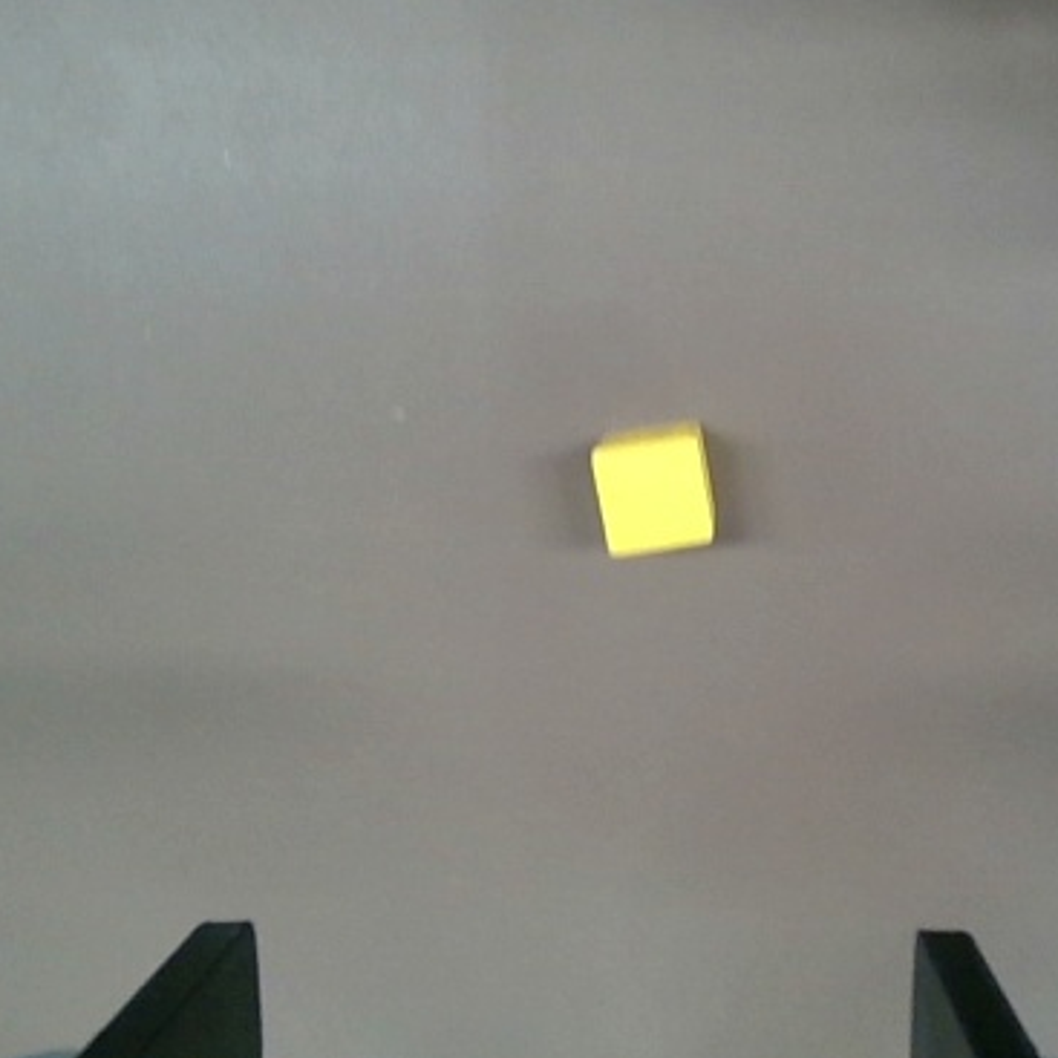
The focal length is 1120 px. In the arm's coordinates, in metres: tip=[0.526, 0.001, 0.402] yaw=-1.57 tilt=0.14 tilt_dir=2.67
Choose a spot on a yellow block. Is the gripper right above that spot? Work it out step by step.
Yellow block: at (647, 468)
Going straight down, the gripper lands at: (688, 493)
Offset right in the picture ≈ -0.019 m
Offset up in the picture ≈ 0.012 m
Picture right, in the arm's axes = (cos(yaw), sin(yaw)) = (cos(-1.57), sin(-1.57)) = (0.001, -1.000)
Picture up, in the arm's axes = (-sin(yaw), cos(yaw)) = (1.000, 0.001)
Move = offset right · picture right + offset up · picture up = -0.019 · (0.001, -1.000) + 0.012 · (1.000, 0.001) = (0.012, 0.019) m
Goal = tip + move = (0.526, 0.001) + (0.012, 0.019) = (0.538, 0.020) m
Distance to move = √(0.012² + 0.019²) = 0.022 m
Lined up (within 0.02 m)? 0.022 ≥ 0.02, so no
